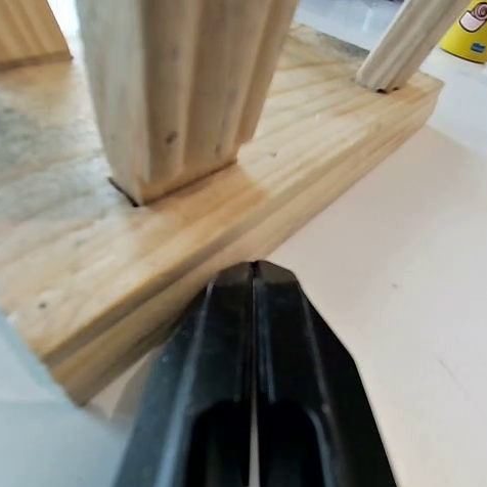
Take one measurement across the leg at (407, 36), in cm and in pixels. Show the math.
Physical span ≈ 2.5 cm
Endpoints: (392, 24), (428, 53)
Apparent span = √((428 - 392)² + (53 - 24)²) = 46 px
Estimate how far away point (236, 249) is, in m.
0.089
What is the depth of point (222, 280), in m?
0.078
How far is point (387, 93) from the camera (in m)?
0.173
